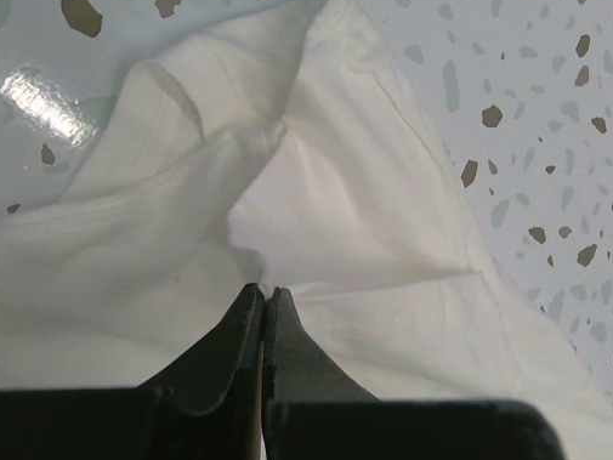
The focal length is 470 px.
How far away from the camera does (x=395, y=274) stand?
248 mm

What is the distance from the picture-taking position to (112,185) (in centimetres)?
20.2

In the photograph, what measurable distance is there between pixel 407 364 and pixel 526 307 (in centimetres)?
12.1

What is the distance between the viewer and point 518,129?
1.055 feet

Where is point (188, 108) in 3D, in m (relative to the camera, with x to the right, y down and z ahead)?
(-0.054, -0.056, 0.214)

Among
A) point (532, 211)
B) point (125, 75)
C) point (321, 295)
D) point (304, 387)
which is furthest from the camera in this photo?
point (532, 211)

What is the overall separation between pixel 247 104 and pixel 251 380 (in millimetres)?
170

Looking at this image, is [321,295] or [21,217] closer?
[21,217]

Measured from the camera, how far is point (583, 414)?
1.179 feet

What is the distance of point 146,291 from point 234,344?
0.125 m

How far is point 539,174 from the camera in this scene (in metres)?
0.333

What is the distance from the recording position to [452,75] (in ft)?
0.960

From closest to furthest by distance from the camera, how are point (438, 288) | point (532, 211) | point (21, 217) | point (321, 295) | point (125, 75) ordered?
point (21, 217), point (125, 75), point (321, 295), point (438, 288), point (532, 211)

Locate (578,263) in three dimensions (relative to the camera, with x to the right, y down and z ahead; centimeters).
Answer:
(20.3, 2.5, 35.7)

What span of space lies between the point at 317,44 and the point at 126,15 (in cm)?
8.6

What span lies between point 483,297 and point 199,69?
203mm

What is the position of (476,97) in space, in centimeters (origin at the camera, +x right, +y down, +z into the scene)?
(10.9, -8.5, 30.2)

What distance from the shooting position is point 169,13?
8.38 inches

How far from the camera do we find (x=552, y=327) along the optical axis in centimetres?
33.9

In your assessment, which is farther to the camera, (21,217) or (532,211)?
(532,211)

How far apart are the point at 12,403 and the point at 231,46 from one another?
210mm

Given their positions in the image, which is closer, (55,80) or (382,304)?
(55,80)

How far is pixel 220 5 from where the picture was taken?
0.224 metres
